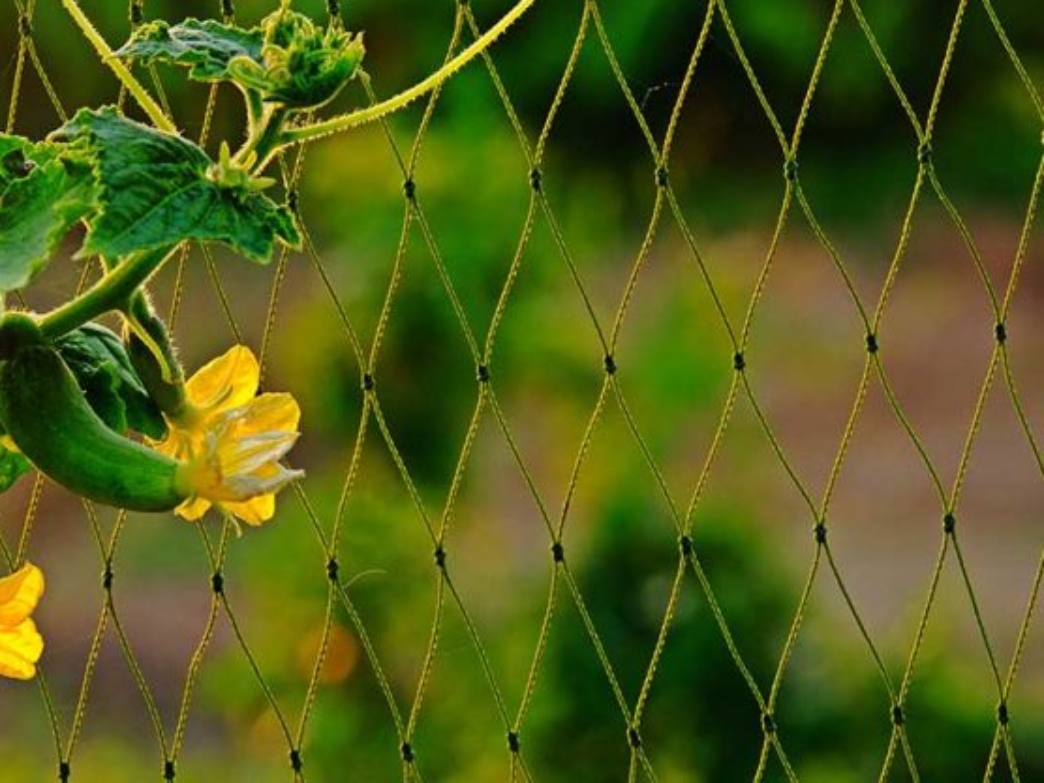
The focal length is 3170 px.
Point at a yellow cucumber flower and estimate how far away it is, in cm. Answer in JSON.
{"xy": [233, 440], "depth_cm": 70.9}
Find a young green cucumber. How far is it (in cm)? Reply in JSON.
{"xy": [79, 438], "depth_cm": 69.7}
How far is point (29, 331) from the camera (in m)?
0.708
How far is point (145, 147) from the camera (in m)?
0.694
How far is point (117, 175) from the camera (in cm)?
68.2
